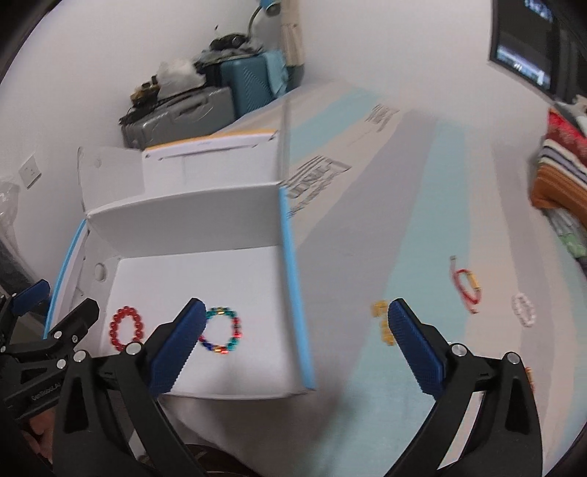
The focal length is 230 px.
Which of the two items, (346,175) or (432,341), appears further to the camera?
(346,175)

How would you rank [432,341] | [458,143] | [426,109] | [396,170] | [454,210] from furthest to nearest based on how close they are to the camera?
[426,109]
[458,143]
[396,170]
[454,210]
[432,341]

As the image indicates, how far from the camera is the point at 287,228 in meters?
0.229

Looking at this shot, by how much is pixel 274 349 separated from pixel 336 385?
0.290 feet

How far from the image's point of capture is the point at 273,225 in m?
0.326

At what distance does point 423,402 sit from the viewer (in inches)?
7.81

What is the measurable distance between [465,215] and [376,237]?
10.91 inches

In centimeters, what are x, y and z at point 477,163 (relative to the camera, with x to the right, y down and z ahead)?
(66.7, -28.5, 61.6)

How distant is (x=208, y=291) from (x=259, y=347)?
0.113 meters

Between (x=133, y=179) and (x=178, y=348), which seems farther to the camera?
(x=133, y=179)

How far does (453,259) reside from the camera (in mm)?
349

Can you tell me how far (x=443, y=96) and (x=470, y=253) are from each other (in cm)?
89.2

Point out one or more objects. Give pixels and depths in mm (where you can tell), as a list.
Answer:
- multicoloured bracelet (222,332)
- red cord bracelet (467,286)
- box (183,220): 295 mm
- yellow bead bracelet (382,321)
- white bead bracelet (524,308)

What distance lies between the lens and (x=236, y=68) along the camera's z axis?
728 mm

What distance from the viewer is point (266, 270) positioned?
33.3cm

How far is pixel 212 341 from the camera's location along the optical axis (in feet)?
0.847

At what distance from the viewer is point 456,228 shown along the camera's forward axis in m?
0.407

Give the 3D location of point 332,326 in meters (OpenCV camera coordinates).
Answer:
(0.043, 0.113, 0.278)
